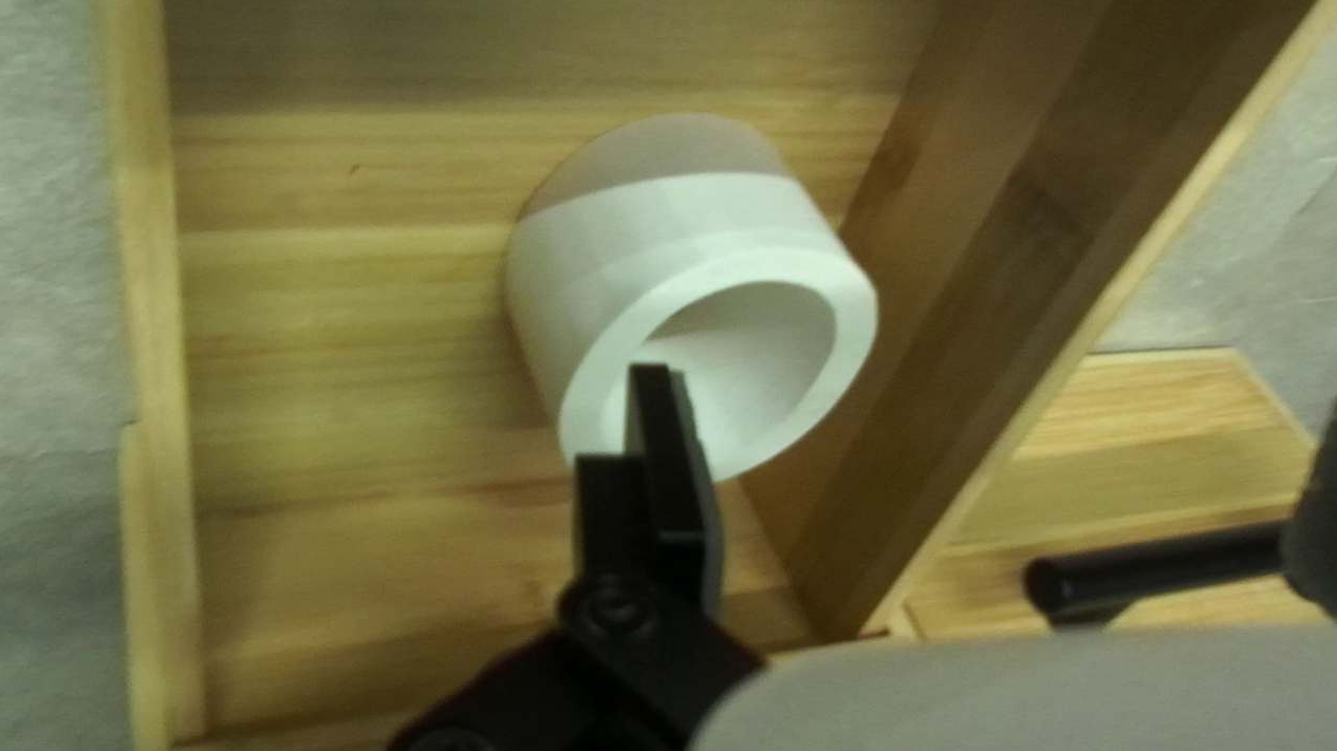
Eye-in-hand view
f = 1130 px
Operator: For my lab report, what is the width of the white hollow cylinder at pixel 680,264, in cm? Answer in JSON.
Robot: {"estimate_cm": 6.0}
